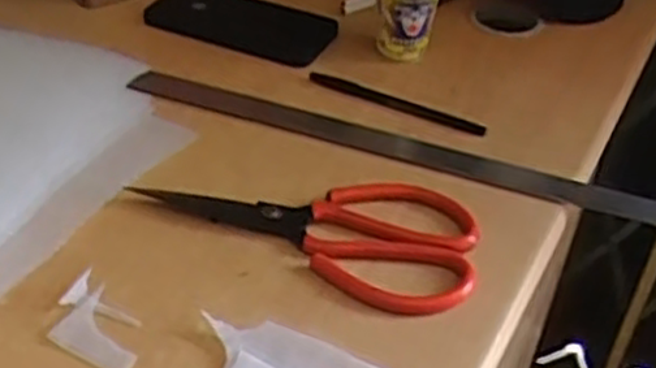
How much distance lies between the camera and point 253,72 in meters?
0.719

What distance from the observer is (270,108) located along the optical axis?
678mm

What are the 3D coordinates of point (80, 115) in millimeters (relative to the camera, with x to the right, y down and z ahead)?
(-181, -50, 625)

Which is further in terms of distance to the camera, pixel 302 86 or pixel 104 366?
pixel 302 86

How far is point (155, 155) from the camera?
2.041 ft

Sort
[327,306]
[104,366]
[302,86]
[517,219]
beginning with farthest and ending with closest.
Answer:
[302,86] → [517,219] → [327,306] → [104,366]

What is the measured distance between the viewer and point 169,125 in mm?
648

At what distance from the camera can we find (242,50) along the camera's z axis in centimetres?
75.4

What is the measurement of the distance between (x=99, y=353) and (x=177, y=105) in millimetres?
242

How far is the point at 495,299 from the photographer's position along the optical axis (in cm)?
54.9

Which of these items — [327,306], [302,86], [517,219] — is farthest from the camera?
[302,86]

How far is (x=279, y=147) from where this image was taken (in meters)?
0.648

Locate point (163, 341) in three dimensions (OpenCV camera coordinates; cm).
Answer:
(-9.4, 9.0, 49.7)

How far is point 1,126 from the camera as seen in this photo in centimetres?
60.1

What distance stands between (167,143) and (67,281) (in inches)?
6.04

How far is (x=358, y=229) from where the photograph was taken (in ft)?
1.886

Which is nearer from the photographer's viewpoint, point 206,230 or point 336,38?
point 206,230

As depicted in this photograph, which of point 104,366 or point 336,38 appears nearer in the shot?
point 104,366

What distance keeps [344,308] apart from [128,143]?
0.677ft

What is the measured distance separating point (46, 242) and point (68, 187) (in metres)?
0.054

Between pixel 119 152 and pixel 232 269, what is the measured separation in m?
0.138

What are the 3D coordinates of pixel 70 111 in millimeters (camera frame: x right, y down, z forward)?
(-188, -53, 624)

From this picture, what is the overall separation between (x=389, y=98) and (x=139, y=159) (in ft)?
0.687
